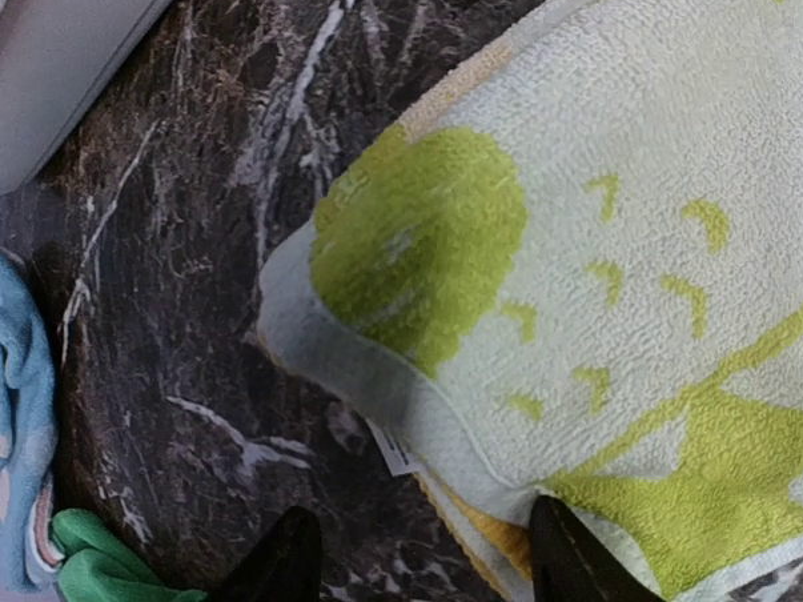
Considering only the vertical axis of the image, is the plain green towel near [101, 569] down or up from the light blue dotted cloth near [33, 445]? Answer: down
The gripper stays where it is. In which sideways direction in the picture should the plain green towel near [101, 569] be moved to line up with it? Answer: right
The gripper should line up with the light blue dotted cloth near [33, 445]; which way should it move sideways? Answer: left
